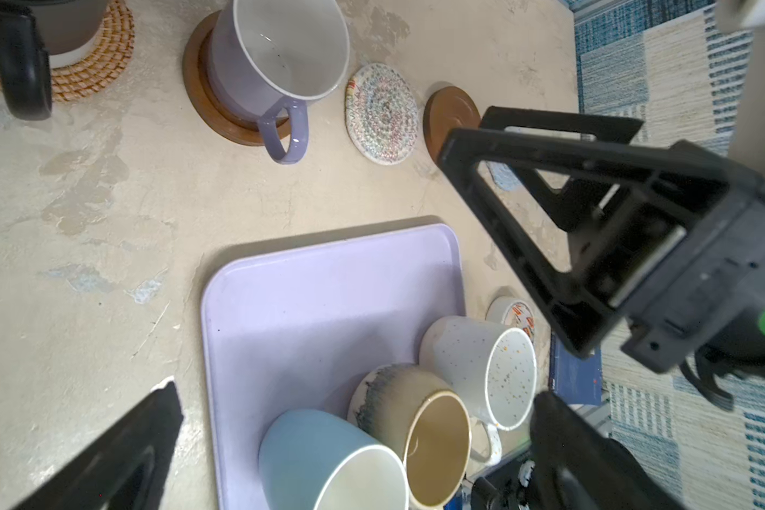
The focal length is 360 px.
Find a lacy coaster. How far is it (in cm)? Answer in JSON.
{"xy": [381, 114], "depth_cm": 40.0}
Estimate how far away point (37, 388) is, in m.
0.225
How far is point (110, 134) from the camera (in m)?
0.258
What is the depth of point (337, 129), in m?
0.373
